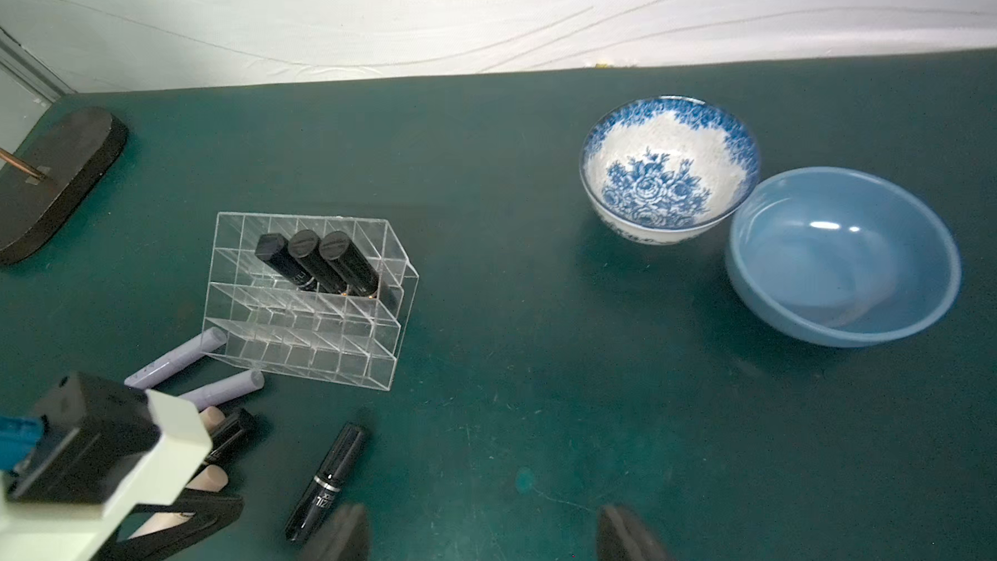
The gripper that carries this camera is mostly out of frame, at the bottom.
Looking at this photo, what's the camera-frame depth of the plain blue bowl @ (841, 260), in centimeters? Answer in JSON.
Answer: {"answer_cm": 26.8}
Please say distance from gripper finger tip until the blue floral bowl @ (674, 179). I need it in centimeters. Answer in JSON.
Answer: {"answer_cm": 30.8}
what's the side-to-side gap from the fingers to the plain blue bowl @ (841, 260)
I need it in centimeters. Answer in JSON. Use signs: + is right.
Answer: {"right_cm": 26.1}
